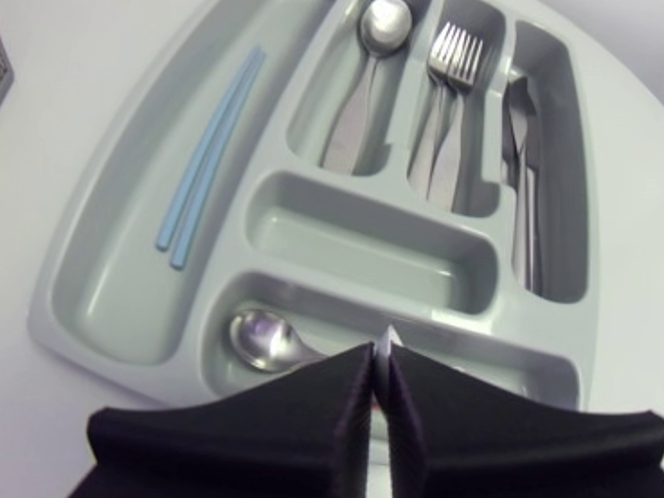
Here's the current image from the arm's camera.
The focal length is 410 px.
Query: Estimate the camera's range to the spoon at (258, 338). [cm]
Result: 18.7 cm.
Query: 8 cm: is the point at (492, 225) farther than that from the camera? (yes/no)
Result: Yes.
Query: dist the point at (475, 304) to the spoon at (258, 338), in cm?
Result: 11.0 cm.
